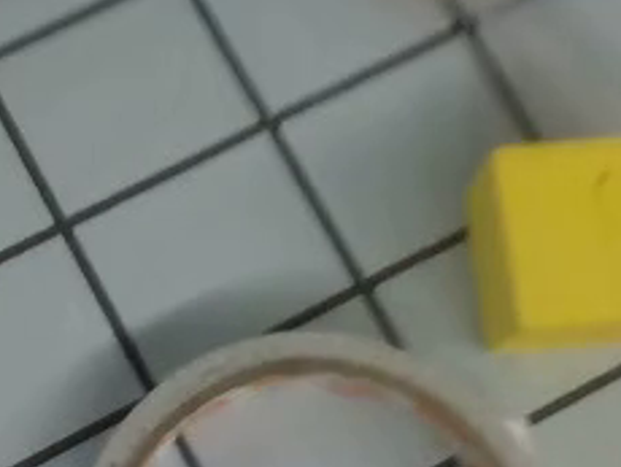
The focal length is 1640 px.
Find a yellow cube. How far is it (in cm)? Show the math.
Pixel: (579, 222)
Edge pixels: (576, 142), (591, 341)
Apparent size = sqrt((591 - 576)**2 + (341 - 142)**2) = 200 px
Physical size ~ 3.8 cm
Depth = focal length * physical size / apparent size = 1640 * 3.8 / 200 = 31.2 cm
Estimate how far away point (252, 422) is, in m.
0.327
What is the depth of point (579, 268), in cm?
30.8
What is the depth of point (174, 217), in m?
0.340
